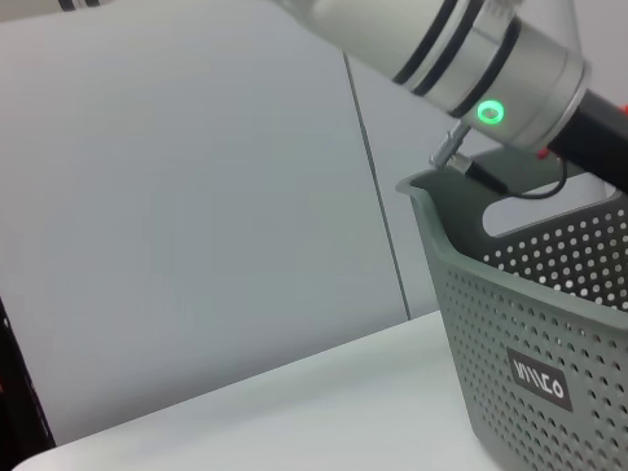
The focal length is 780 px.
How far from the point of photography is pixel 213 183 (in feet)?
2.546

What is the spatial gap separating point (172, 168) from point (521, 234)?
1.148ft

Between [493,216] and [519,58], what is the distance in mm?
474

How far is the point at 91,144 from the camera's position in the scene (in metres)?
0.745

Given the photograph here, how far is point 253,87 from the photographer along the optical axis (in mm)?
769

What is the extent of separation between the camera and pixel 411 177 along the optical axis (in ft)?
1.764

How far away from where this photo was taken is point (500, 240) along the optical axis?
575mm

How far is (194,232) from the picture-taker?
30.72 inches

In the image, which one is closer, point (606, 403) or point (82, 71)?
point (606, 403)

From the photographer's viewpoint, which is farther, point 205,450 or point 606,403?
point 205,450

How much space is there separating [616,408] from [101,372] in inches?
22.18

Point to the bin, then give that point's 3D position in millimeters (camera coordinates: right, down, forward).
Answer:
[579, 357], at (120, 56, 358)

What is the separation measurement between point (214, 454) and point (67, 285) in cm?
24.1

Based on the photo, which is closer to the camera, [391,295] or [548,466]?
[548,466]

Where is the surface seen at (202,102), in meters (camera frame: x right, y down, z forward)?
(-0.108, -0.128, 0.761)

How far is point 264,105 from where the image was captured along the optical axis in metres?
0.775

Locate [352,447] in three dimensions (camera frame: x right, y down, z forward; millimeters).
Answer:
(29, 160, 589)

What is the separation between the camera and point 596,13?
777 millimetres
